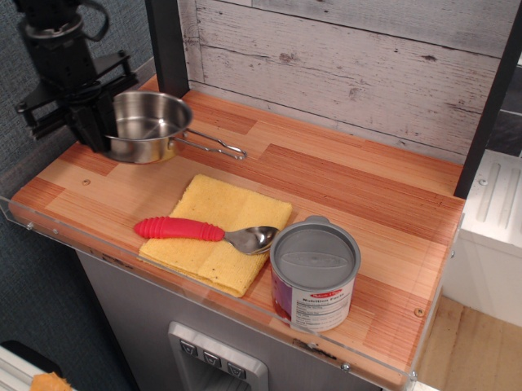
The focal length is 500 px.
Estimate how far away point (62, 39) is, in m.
0.35
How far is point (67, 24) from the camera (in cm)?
34.9
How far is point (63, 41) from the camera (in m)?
0.36
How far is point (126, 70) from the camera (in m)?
0.42
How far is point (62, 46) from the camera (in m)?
0.36
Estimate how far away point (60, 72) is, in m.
0.37
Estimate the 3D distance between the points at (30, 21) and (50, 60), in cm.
3.0
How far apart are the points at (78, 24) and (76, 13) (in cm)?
1.9
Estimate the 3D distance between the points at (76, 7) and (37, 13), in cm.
3.5
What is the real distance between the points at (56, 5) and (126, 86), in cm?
9.5
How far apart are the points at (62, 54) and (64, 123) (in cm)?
5.7
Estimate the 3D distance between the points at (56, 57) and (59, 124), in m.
0.06
